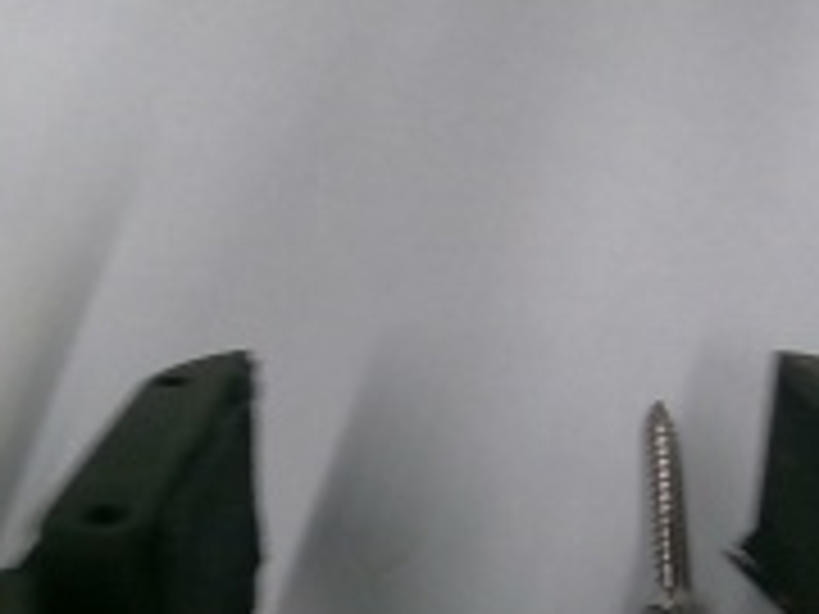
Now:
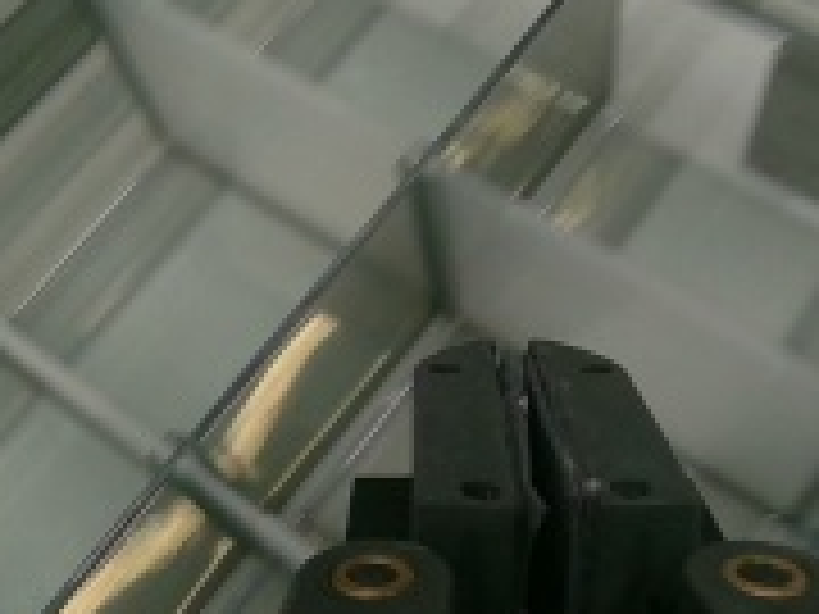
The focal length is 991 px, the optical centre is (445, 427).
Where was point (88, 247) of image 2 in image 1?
out of view
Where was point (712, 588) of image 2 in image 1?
on the gripper
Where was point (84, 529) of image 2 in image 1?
out of view
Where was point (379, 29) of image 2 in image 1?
out of view
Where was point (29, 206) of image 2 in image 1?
out of view
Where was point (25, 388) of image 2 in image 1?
out of view
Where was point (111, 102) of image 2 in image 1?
out of view
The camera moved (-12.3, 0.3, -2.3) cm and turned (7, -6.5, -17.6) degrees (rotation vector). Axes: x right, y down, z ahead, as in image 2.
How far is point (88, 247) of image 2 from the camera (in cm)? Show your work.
Same point in image 1: out of view, so can't triangulate
Depth ≈ 17.3 cm
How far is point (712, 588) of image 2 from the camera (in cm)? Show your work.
Same point in image 1: it moves with the camera, so can't triangulate
Depth ≈ 7.0 cm
